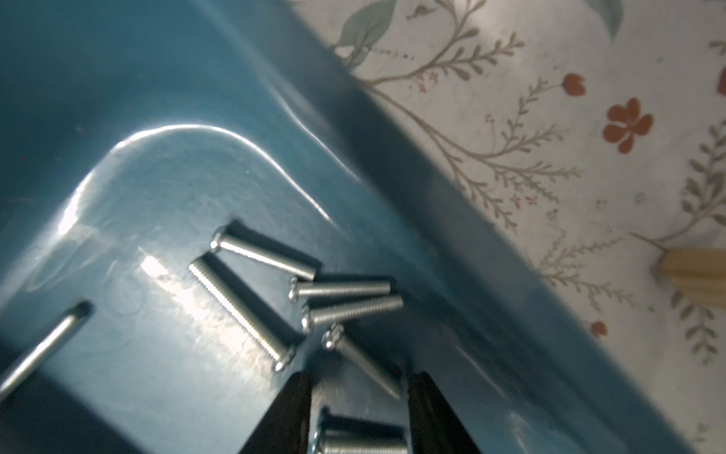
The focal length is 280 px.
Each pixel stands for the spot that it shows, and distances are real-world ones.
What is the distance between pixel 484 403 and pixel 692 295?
0.271 feet

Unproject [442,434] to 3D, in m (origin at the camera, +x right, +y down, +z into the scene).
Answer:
(0.019, 0.045, 0.065)

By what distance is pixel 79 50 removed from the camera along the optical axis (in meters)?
0.079

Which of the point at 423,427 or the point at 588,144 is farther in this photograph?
the point at 588,144

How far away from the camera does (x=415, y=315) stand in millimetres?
100

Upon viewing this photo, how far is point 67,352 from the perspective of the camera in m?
0.091

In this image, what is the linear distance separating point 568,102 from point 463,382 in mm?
102

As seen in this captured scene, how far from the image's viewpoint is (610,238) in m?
0.108

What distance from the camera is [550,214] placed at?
105mm

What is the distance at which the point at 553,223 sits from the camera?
0.346 ft

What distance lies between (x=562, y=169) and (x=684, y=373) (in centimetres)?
9.5

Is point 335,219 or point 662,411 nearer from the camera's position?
point 335,219

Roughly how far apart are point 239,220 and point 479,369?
99 millimetres

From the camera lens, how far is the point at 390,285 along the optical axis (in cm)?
9.7

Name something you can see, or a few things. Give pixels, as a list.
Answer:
- storage box (387,176)

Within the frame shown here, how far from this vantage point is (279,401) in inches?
2.94

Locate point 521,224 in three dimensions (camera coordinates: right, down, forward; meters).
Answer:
(0.059, -0.001, 0.104)
